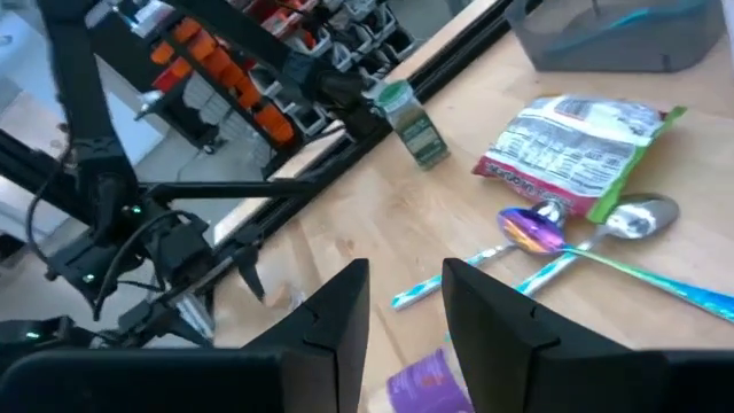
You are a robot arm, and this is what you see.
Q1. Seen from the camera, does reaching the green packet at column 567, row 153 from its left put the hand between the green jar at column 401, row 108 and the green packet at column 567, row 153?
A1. yes

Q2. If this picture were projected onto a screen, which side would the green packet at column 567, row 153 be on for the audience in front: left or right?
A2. right

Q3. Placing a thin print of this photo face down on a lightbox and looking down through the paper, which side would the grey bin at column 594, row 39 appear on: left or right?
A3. left

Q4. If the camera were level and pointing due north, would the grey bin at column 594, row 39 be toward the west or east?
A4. east

